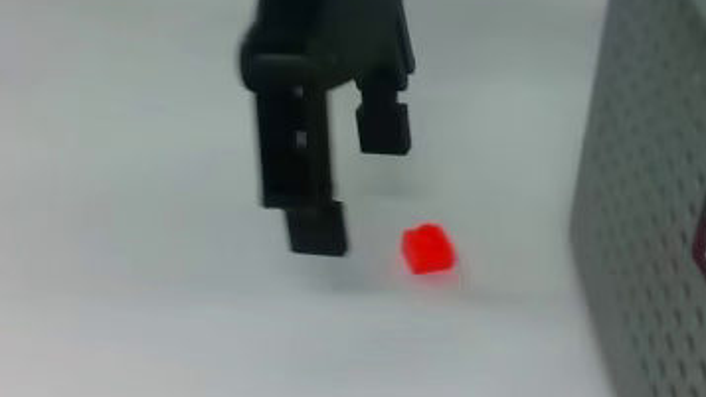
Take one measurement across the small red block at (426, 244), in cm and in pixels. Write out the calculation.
True size ~ 1.9 cm
Edges: (422, 225), (434, 273)
Apparent size = sqrt((434 - 422)**2 + (273 - 225)**2) = 49 px
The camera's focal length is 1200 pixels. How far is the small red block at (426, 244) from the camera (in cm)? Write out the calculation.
Distance from the camera = focal length * true size / apparent size = 1200 * 1.9 / 49 = 46.5 cm
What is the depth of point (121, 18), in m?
0.583
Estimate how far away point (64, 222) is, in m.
0.459
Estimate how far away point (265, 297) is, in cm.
43.0
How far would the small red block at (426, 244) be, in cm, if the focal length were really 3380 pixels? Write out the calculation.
Distance from the camera = focal length * true size / apparent size = 3380 * 1.9 / 49 = 131.1 cm
